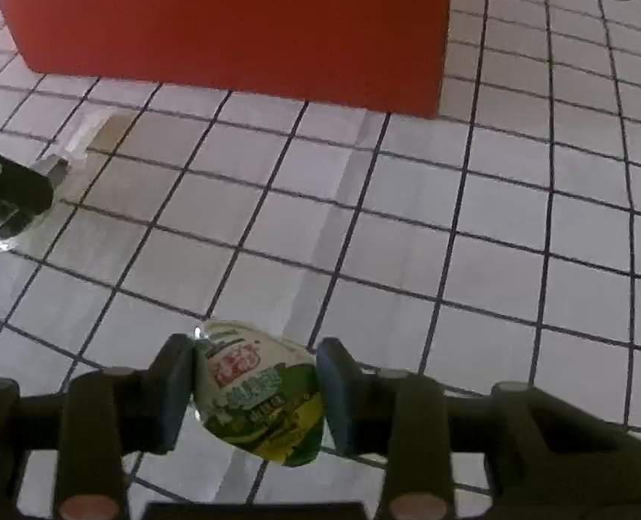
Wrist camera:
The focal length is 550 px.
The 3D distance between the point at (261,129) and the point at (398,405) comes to 234 mm.
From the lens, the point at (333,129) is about 297 mm away.
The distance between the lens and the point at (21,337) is 231 mm.
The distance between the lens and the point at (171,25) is 276 mm.
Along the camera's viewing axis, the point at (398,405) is 87 mm out.
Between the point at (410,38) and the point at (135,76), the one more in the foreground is the point at (410,38).
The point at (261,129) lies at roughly 298 mm from the camera.
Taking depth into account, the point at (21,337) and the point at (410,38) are 233 mm apart.
